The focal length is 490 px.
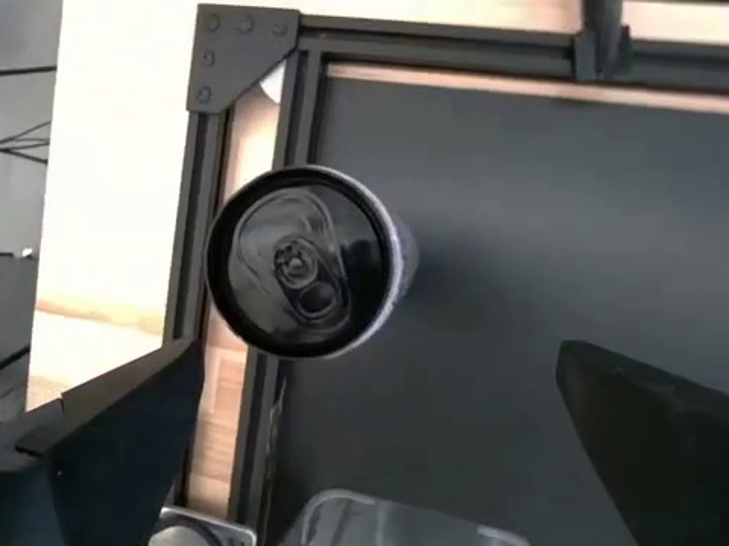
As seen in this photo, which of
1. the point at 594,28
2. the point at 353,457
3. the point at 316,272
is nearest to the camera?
the point at 316,272

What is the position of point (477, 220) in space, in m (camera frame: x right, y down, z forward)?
(0.064, -0.030, 0.283)

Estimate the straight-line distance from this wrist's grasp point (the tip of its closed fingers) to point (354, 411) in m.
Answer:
0.199

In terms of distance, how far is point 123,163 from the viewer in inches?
12.19

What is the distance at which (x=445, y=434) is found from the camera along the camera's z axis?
291 mm

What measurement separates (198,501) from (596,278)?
0.913 feet

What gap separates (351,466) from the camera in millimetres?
299

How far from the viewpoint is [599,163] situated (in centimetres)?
27.4

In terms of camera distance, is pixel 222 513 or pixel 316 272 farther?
pixel 222 513

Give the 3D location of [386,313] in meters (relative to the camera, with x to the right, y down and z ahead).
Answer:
(0.006, 0.011, 0.139)

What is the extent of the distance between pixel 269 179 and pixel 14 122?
1.469 metres

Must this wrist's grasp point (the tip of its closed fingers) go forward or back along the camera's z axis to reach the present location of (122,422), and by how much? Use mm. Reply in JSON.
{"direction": "back", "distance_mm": 37}

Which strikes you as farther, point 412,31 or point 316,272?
point 412,31

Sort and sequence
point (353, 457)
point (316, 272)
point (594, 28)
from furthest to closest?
point (353, 457)
point (594, 28)
point (316, 272)

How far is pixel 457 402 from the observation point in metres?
0.289

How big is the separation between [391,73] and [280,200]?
0.584ft

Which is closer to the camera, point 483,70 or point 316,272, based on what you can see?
point 316,272

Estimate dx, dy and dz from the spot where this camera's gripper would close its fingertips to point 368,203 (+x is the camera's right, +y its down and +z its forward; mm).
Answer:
(-3, -39, 25)

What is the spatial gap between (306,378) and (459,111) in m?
0.181

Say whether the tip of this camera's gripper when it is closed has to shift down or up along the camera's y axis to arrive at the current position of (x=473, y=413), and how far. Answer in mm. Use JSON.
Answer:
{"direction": "down", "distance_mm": 61}

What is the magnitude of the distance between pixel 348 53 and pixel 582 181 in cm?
14.6

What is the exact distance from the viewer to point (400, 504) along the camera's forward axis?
29.5 centimetres

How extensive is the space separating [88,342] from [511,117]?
0.301 meters

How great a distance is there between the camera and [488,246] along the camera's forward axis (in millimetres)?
283

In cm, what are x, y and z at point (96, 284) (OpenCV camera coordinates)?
(-17.9, 0.8, 31.7)

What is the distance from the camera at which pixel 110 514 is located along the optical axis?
7.0 centimetres

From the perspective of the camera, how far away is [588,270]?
27.7cm
